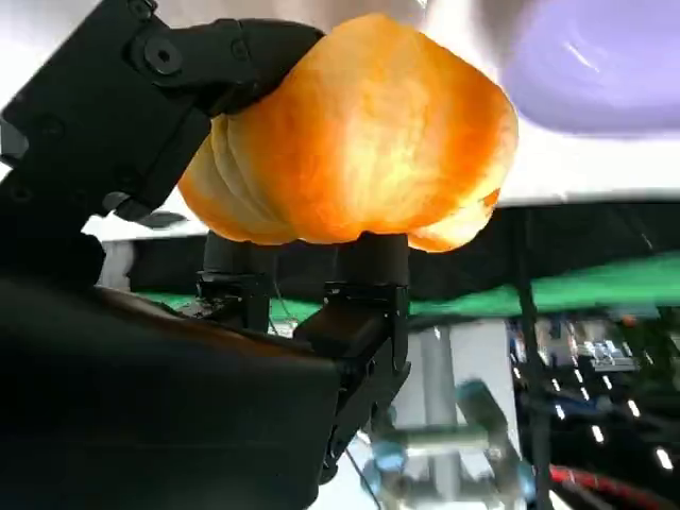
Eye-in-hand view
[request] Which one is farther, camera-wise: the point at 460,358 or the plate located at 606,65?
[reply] The point at 460,358 is more distant.
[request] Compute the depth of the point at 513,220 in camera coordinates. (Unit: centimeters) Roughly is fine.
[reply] Its depth is about 72 centimeters.
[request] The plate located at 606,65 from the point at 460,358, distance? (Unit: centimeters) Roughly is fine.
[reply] approx 137 centimeters
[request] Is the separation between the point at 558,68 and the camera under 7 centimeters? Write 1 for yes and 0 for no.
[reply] 0
